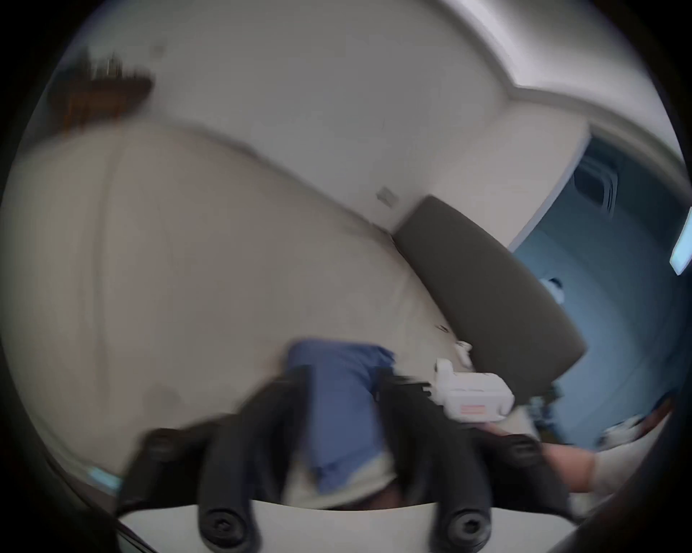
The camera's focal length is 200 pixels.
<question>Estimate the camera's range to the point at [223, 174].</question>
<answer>About 22.3 inches.</answer>
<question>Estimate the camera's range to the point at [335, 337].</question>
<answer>About 15.3 inches.</answer>
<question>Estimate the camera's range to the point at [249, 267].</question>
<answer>About 14.4 inches.</answer>
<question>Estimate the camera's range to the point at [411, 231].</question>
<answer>About 58.6 inches.</answer>
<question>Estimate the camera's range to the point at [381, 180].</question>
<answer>About 54.1 inches.</answer>
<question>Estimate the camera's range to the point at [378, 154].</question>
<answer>About 48.8 inches.</answer>
